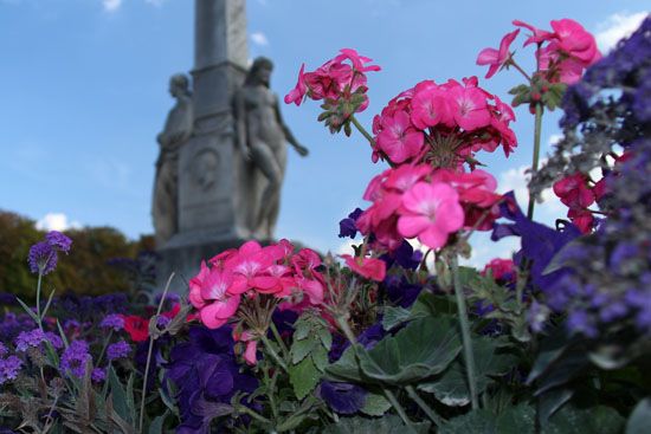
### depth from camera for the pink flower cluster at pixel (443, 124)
30.0 in

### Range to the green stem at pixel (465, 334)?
28.1 in

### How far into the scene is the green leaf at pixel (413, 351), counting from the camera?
29.2 in

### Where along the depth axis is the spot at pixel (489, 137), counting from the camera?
30.4 in

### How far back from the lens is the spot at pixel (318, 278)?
29.6 in

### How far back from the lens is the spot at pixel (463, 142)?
30.3 in

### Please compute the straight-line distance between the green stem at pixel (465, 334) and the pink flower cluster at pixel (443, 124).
6.1 in

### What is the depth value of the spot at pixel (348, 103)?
30.7 in

